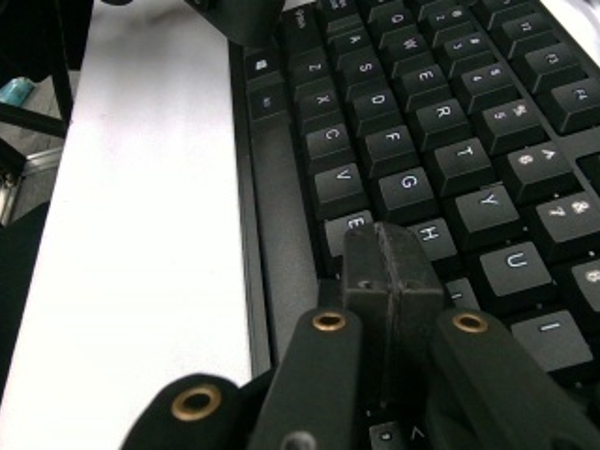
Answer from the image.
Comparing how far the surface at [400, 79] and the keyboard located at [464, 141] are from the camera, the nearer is the keyboard located at [464, 141].
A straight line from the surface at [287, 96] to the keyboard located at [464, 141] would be 73 mm long.
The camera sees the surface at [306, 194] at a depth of 136 mm.
